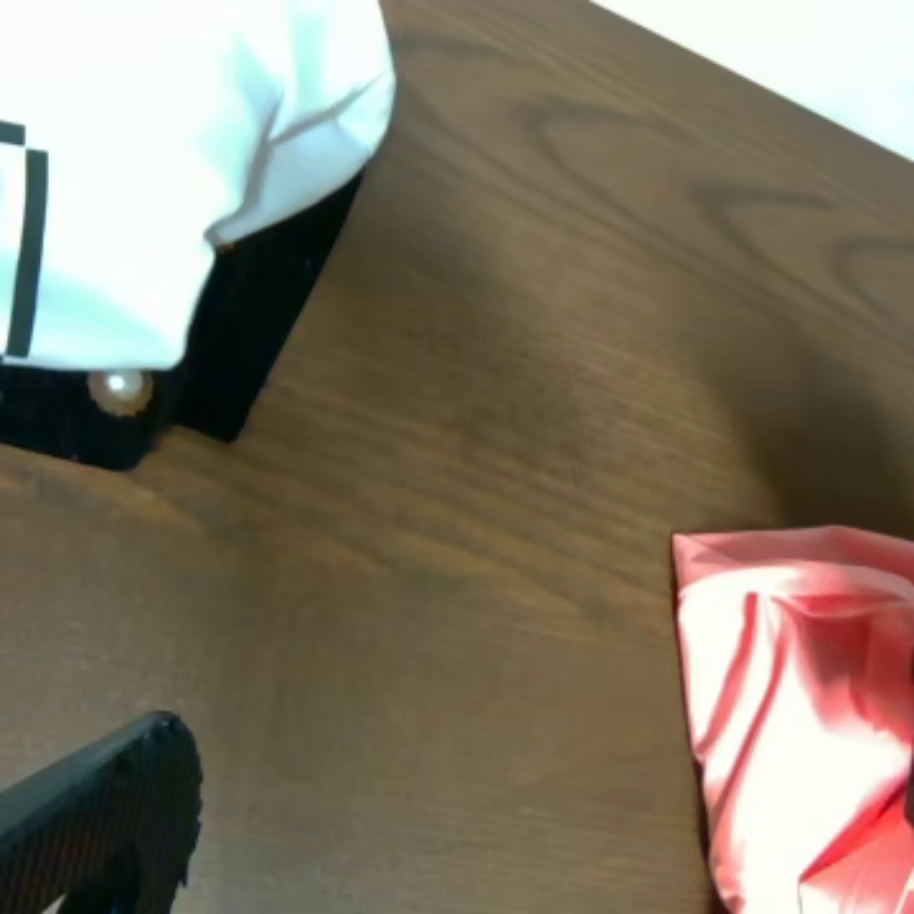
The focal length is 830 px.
- Is the pink cloth @ 813,605 closer to the image's left edge than to its right edge?
- No
- If the camera had to face the pink cloth @ 813,605 squarely, which way would it rotate, left or right?
- Right
